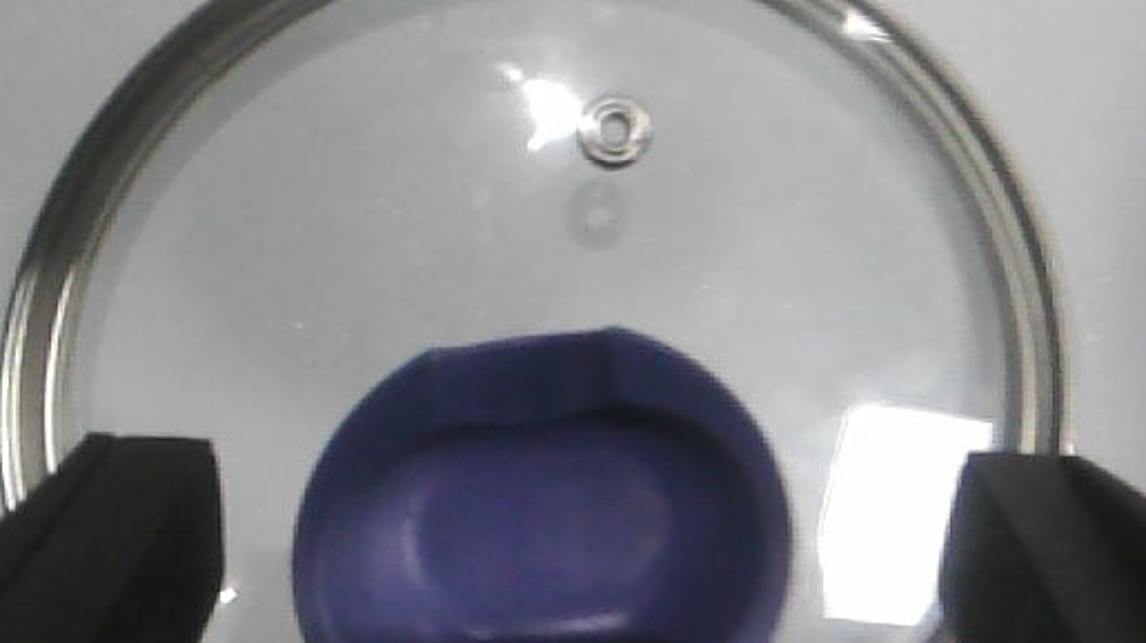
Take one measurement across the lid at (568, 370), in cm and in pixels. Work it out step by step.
Actual size ≈ 17.9 cm
Endpoints: (1, 370), (1062, 370)
Size in the image = 1062 - 1 = 1061 px
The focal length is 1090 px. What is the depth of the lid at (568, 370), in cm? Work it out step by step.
Depth = focal length × actual size / size in the image = 1090 × 17.9 / 1061 = 18.4 cm
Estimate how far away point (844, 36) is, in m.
0.180
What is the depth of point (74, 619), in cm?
7.8
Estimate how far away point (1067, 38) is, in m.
0.182
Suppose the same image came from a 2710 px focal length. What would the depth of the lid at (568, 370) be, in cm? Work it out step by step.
Depth = focal length × actual size / size in the image = 2710 × 17.9 / 1061 = 45.7 cm
